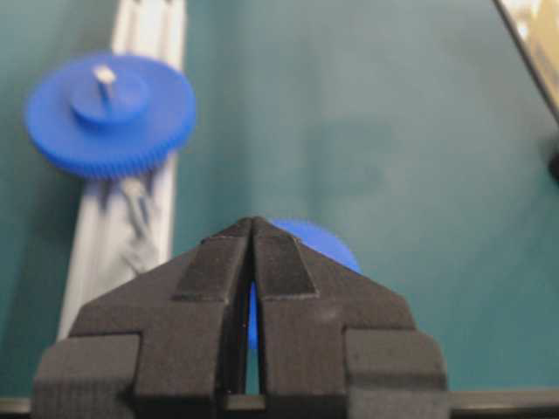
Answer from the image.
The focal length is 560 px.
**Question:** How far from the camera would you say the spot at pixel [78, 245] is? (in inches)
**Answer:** Approx. 14.8 in.

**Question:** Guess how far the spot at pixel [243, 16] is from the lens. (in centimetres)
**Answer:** Approx. 58.8 cm.

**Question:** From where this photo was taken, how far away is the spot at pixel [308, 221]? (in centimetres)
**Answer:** Approx. 43.4 cm.

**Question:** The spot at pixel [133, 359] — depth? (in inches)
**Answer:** Approx. 3.5 in.

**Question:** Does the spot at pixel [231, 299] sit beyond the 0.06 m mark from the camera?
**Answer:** Yes.

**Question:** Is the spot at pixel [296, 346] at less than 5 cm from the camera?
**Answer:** No.

